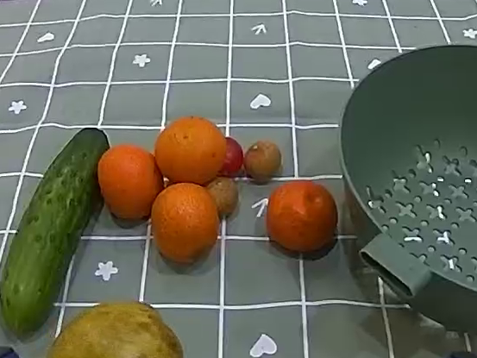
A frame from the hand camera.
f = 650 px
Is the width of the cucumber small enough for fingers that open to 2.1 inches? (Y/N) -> Y
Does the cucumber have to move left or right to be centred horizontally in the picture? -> Right
